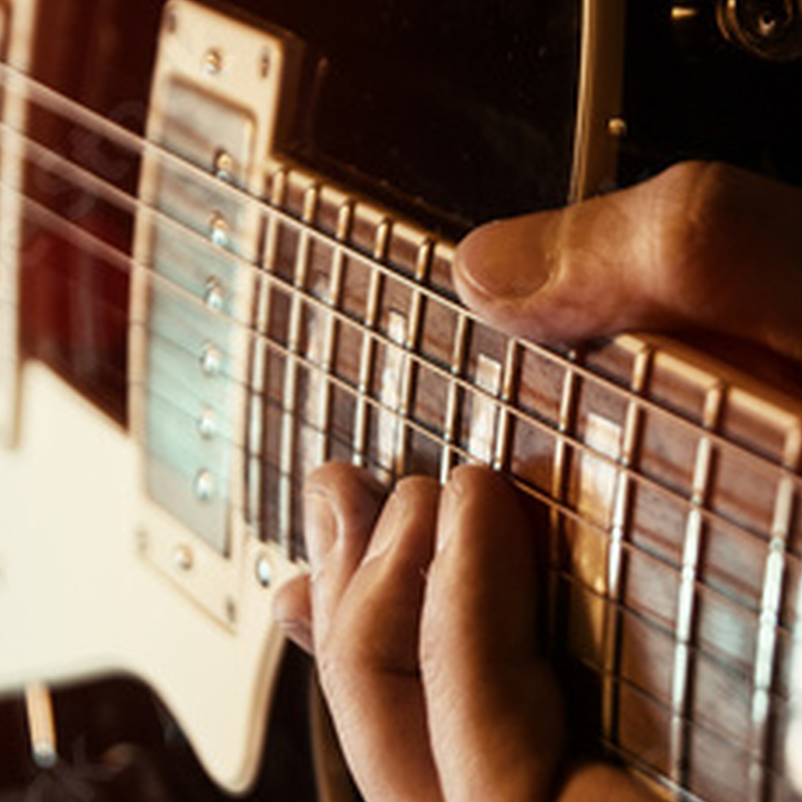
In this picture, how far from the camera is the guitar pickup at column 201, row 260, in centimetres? 38.5
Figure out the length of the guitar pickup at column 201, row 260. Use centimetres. 8.5
